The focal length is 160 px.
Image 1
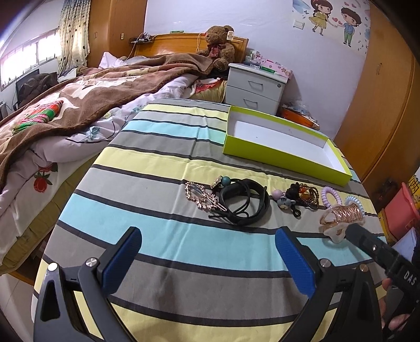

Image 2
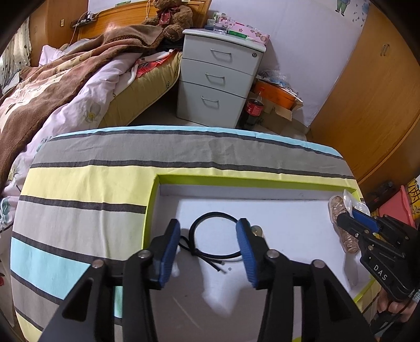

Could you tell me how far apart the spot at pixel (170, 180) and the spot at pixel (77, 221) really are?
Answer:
roughly 105 millimetres
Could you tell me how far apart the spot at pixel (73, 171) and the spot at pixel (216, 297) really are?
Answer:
roughly 199 millimetres
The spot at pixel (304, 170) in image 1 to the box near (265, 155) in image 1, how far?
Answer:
roughly 83 millimetres
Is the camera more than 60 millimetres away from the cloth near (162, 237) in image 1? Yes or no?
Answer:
yes
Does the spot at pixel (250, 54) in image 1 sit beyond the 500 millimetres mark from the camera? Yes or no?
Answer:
yes
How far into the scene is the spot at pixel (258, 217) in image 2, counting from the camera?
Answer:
roughly 153 millimetres
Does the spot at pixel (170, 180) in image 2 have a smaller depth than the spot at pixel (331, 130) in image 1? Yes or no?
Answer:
yes
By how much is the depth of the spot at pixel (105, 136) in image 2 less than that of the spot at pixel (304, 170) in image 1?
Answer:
75 millimetres
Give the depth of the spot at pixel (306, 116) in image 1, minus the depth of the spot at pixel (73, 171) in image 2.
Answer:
971 millimetres
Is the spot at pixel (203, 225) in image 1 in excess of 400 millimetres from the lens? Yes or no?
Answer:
no
